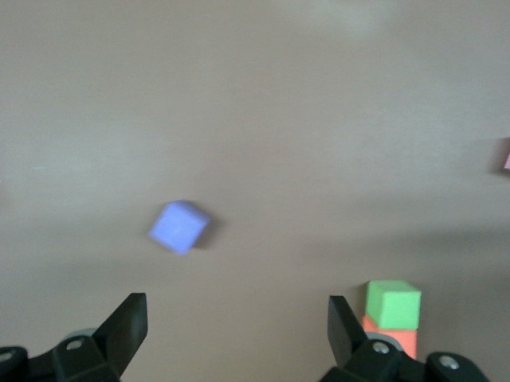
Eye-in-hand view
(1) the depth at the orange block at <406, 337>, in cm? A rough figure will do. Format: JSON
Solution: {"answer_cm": 47}
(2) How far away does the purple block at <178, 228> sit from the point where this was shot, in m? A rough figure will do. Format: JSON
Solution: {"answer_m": 0.46}
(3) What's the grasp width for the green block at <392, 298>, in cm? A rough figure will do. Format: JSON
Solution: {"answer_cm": 8}
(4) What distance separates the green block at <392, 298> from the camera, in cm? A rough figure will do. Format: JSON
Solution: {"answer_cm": 47}
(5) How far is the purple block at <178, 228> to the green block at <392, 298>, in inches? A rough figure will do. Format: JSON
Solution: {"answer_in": 13}
